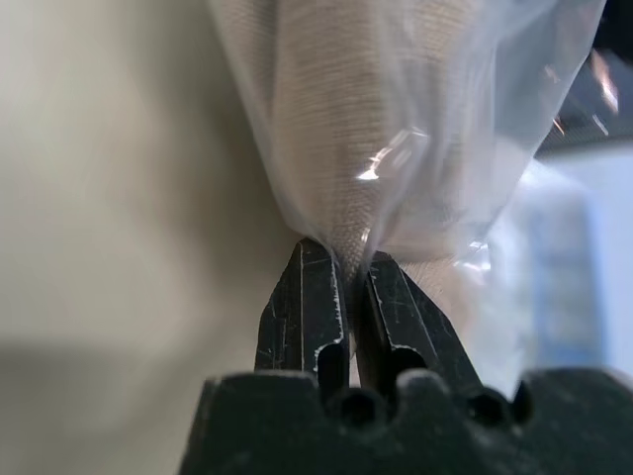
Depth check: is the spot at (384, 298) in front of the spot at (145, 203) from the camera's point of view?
yep
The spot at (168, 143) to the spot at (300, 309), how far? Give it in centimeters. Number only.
7
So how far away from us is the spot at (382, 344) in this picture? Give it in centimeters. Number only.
7
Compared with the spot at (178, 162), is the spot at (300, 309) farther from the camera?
nope
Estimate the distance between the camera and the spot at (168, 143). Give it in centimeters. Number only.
12
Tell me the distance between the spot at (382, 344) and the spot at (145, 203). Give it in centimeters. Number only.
8
